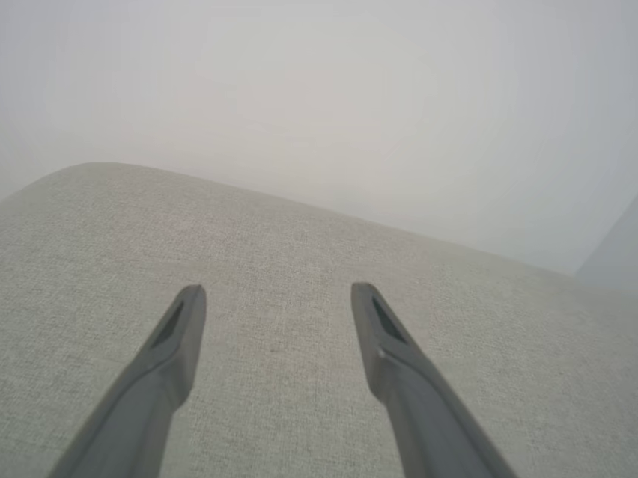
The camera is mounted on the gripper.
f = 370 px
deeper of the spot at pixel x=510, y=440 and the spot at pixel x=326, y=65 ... the spot at pixel x=326, y=65
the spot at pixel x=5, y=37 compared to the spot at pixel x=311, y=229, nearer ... the spot at pixel x=311, y=229
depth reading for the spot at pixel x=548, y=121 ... 0.695m
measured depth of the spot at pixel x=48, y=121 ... 0.679m
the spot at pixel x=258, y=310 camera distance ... 0.298m
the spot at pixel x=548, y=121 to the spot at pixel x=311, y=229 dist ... 0.524m
